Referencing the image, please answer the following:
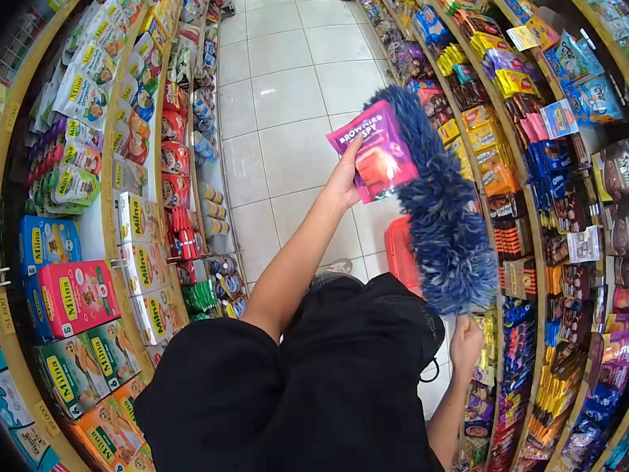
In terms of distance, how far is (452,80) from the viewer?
787mm

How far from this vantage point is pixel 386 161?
0.37 metres

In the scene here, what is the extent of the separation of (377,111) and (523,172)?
0.56 metres

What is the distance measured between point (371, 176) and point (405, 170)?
0.184ft

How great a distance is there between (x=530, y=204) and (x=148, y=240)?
109.0cm

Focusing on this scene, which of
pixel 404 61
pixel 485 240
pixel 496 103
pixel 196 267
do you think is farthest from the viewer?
pixel 404 61

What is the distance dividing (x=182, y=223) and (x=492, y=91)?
1118 millimetres

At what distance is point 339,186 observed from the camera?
0.40 meters

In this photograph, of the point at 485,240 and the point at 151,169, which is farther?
the point at 151,169

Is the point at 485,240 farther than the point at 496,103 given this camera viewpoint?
No

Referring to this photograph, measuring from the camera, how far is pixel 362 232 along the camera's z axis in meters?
1.25

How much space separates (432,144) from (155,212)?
681mm

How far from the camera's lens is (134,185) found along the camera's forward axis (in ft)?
1.78

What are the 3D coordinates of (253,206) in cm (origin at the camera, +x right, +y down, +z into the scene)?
(-31.1, -14.8, 123.2)

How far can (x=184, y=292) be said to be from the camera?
0.76 metres

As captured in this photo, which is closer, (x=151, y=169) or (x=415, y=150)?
(x=415, y=150)

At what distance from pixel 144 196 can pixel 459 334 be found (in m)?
0.83

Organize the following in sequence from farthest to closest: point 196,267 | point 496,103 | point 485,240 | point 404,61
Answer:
1. point 404,61
2. point 196,267
3. point 496,103
4. point 485,240

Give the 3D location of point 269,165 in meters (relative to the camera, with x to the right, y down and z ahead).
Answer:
(-0.234, -0.360, 1.238)

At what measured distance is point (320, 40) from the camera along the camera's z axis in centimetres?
126.9

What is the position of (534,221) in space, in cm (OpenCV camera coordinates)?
(68.1, -4.7, 55.3)

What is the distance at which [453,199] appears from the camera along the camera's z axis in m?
0.34

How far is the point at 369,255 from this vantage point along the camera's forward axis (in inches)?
49.07
